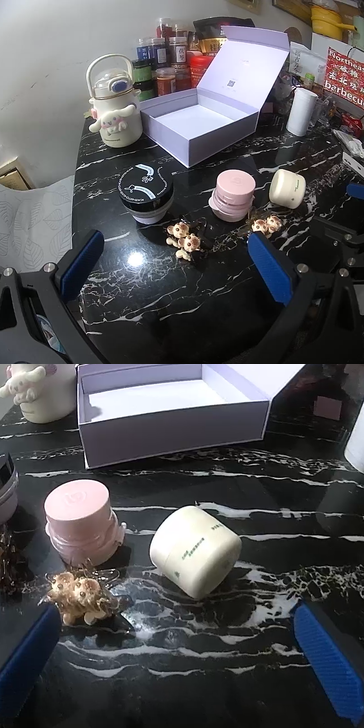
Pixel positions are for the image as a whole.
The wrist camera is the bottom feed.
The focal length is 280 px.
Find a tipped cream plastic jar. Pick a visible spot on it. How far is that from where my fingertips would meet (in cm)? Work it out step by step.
Where the fingertips would meet: pixel (179, 599), depth ≈ 12.9 cm
Tipped cream plastic jar: pixel (196, 551), depth ≈ 17.4 cm
Forward = object depth - fingertip depth = 17.4 - 12.9 = 4.5 cm
Right of the fingertips ≈ 1.1 cm
Down from the fingertips ≈ -1.8 cm
Distance = √(forward² + right² + down²) = √(4.5² + 1.1² + (-1.8)²) = 5.0 cm
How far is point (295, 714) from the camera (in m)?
0.14
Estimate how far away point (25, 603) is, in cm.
19.7
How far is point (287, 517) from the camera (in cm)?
25.9
